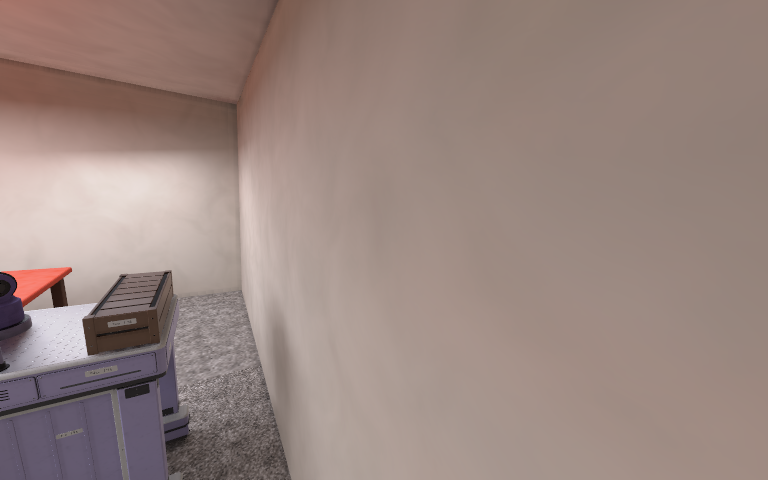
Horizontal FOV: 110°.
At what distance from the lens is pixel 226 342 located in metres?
2.713

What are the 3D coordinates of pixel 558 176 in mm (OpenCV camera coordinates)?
(187, -68, 293)

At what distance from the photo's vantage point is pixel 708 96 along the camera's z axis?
20.3cm

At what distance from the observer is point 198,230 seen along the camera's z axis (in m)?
3.519

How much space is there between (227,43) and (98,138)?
224.2 cm

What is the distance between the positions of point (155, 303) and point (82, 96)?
10.291ft

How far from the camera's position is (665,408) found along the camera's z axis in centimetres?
23.0

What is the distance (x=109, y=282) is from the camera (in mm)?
3170

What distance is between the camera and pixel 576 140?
0.277 metres

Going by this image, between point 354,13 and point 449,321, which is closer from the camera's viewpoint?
point 449,321

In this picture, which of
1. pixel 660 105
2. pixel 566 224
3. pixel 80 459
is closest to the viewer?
pixel 660 105

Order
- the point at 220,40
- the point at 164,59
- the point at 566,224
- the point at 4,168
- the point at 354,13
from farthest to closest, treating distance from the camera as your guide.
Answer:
1. the point at 4,168
2. the point at 164,59
3. the point at 220,40
4. the point at 354,13
5. the point at 566,224

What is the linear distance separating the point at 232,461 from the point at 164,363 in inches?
36.05

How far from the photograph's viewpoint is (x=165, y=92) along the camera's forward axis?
3078 millimetres

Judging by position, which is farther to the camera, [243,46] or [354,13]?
[243,46]

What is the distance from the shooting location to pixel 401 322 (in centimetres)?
55.4

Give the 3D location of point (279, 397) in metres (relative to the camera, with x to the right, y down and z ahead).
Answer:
(-0.668, 1.007, 1.744)

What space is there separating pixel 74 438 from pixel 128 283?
61.4cm

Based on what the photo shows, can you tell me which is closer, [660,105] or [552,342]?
[660,105]

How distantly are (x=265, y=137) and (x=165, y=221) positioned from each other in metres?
2.464

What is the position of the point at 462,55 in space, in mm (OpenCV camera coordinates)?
(114, -268, 396)

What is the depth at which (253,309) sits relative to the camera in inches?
109.60

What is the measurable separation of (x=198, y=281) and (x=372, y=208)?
3.926 meters
